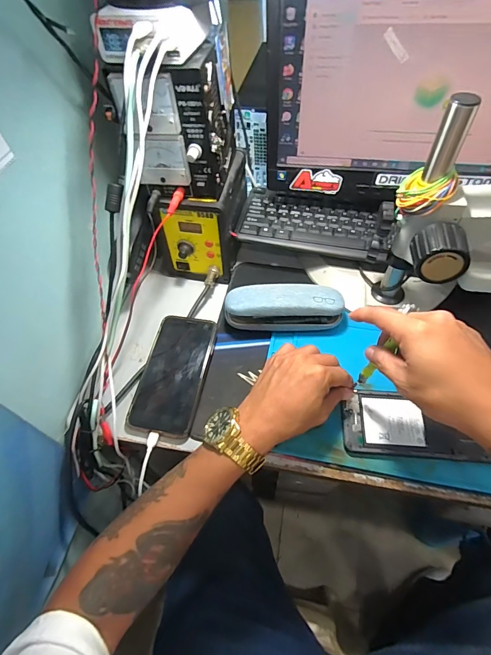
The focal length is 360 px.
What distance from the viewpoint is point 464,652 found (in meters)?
0.432

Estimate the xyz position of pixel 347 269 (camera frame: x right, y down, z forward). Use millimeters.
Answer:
(150, -85, 528)

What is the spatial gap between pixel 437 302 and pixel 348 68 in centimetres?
31.9

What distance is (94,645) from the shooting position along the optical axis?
292mm

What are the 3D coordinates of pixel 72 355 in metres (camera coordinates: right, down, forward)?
(-0.207, 0.034, 0.429)

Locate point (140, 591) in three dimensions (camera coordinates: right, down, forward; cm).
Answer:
(-9.6, 23.9, 32.5)

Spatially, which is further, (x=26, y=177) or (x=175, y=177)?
(x=175, y=177)

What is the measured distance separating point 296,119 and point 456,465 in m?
0.451

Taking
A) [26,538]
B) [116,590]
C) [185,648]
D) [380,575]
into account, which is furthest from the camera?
[380,575]

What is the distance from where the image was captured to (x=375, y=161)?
0.479 meters

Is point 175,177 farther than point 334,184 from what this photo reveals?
No

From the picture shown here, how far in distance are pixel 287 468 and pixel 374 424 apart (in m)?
0.111

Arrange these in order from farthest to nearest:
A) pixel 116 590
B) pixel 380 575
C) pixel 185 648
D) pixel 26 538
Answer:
pixel 380 575
pixel 185 648
pixel 26 538
pixel 116 590

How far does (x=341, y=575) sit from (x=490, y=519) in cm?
47.9

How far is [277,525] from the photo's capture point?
0.979m

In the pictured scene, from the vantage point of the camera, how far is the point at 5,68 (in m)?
0.301

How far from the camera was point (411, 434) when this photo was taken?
40.0 cm

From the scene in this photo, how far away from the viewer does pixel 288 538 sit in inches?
37.90

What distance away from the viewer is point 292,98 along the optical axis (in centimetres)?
44.2

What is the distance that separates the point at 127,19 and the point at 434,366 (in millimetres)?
403

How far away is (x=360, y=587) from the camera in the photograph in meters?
0.905

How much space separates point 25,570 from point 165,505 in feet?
0.662

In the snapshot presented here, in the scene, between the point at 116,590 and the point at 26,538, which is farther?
the point at 26,538
